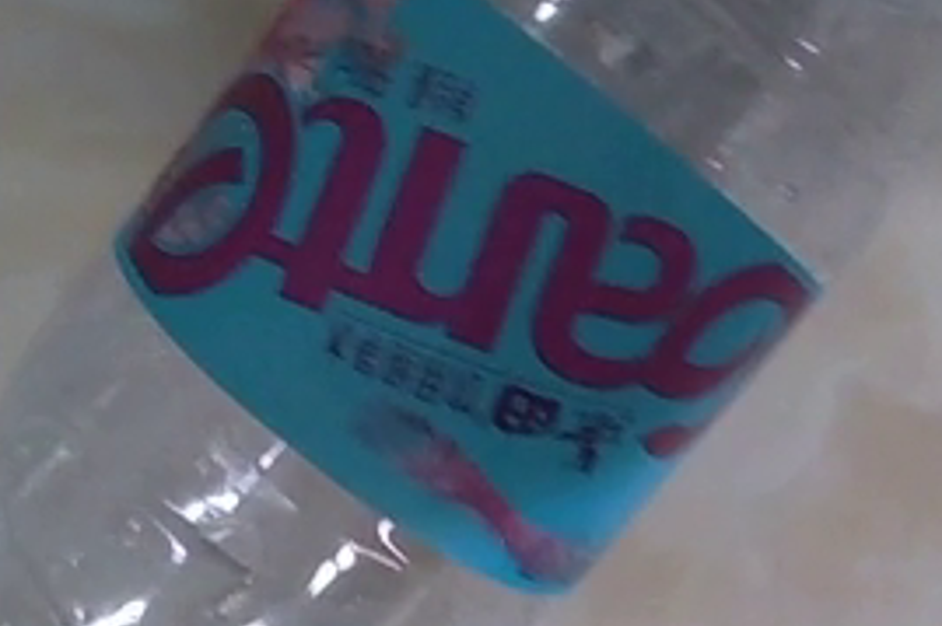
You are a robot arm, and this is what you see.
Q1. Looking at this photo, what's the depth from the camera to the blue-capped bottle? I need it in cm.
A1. 13.7

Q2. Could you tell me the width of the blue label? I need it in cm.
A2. 6.3

